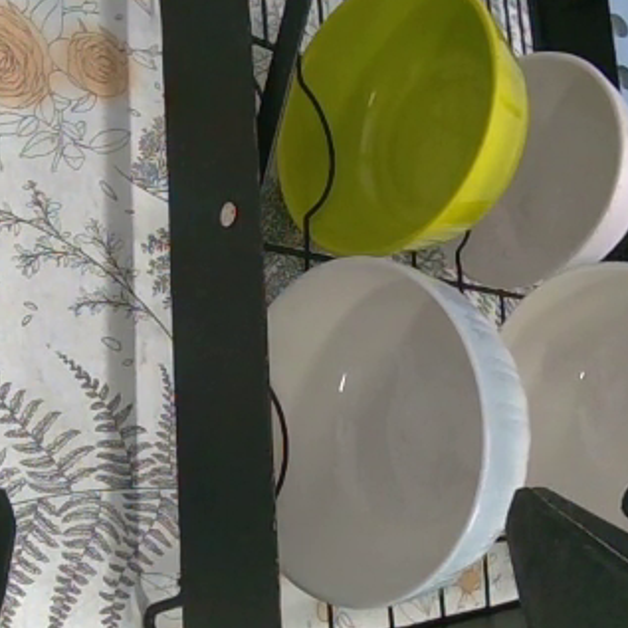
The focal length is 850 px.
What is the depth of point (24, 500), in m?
0.285
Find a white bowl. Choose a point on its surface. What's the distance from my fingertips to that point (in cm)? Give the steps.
Where the fingertips would meet: at (264, 495), depth: about 14.9 cm
White bowl: at (399, 393), depth: about 29.9 cm
Forward = object depth - fingertip depth = 29.9 - 14.9 = 15.0 cm
Right of the fingertips: about 4.5 cm
Down from the fingertips: about -1.7 cm
Distance = sqrt(forward^2 + right^2 + down^2) = sqrt(15.0^2 + 4.5^2 + (-1.7)^2) = 15.8 cm
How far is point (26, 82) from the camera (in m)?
0.308
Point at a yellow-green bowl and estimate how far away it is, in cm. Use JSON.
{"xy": [411, 72], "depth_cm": 35.5}
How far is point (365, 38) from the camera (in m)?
0.358
